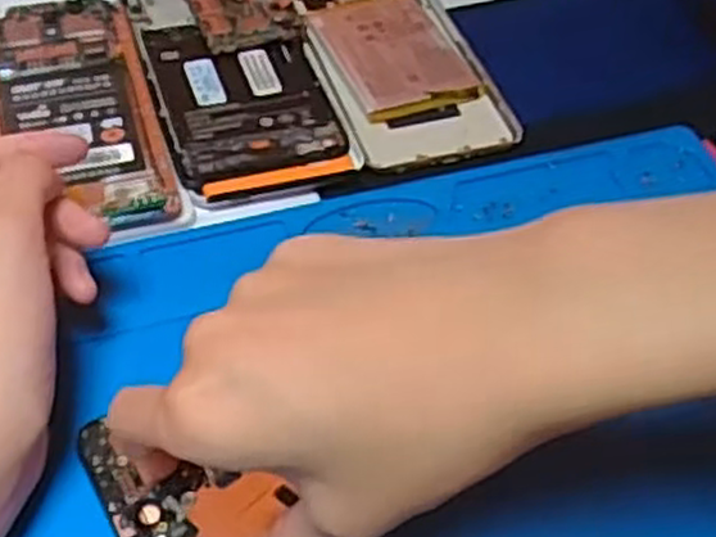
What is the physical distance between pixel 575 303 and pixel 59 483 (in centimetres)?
18.8

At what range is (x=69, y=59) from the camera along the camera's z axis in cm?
42.1

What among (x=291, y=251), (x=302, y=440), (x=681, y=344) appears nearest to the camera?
(x=681, y=344)

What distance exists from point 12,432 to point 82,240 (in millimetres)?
74

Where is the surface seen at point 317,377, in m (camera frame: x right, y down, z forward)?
(-0.009, 0.025, 0.222)

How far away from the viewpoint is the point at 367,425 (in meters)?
0.220

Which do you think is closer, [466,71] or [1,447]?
[1,447]

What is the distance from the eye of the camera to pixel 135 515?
29.8 cm

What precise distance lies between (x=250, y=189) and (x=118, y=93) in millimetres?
77

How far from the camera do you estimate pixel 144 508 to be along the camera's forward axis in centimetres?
29.9

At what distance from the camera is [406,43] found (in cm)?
46.5

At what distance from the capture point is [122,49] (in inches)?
16.88

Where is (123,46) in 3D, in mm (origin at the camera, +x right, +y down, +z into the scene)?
(-106, -100, 429)

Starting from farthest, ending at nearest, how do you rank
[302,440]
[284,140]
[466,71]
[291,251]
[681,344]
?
1. [466,71]
2. [284,140]
3. [291,251]
4. [302,440]
5. [681,344]

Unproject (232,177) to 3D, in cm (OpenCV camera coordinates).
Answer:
(-5.1, -3.7, 39.1)

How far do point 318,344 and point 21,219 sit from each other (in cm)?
11.4

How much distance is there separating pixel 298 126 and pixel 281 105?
16 mm

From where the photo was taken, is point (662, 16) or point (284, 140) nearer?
point (284, 140)

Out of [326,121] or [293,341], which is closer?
[293,341]

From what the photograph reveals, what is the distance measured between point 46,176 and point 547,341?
176 millimetres

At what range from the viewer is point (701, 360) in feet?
0.651

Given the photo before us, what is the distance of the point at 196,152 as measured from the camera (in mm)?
393

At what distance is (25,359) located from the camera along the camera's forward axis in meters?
0.271
